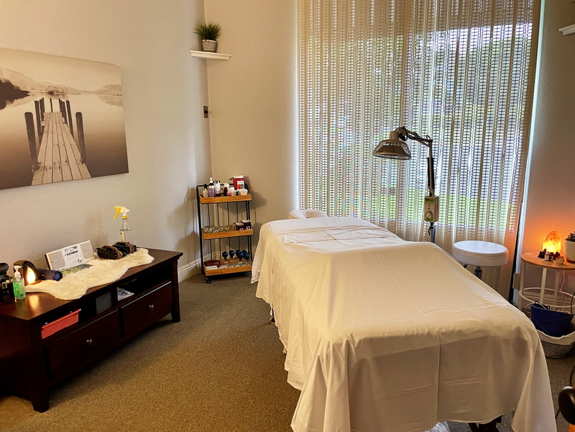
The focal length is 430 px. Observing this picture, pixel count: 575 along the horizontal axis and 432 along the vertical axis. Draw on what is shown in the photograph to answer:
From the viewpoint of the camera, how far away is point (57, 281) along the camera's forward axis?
2.31m

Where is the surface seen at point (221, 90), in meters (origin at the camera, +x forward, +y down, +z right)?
(3.92, -1.15, -0.61)

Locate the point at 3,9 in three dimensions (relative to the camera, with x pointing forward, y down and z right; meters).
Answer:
(2.21, -1.06, -1.47)

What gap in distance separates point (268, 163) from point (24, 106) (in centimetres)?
205

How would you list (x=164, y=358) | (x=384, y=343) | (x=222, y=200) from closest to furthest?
(x=384, y=343) → (x=164, y=358) → (x=222, y=200)

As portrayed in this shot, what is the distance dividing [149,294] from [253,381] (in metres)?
0.91

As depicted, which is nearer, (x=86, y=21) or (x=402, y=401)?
(x=402, y=401)

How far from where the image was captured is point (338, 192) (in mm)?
3775

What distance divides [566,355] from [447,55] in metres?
2.22

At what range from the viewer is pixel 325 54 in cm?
361

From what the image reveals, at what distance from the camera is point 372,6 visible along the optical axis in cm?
341

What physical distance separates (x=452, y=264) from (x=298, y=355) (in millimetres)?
856

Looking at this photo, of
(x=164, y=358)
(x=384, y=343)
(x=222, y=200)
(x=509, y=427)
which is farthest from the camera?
(x=222, y=200)

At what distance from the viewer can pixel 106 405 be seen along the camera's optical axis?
6.91 feet

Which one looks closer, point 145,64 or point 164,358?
point 164,358

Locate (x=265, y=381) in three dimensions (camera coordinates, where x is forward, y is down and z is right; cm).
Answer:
(231, 89, -12)

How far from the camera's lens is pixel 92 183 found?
2.81 m

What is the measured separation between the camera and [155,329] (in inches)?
114

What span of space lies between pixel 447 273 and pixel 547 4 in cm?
225

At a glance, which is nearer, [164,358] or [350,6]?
[164,358]

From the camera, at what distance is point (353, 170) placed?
3.69 metres

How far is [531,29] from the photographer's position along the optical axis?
9.88 feet

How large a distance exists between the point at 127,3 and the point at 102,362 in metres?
2.41
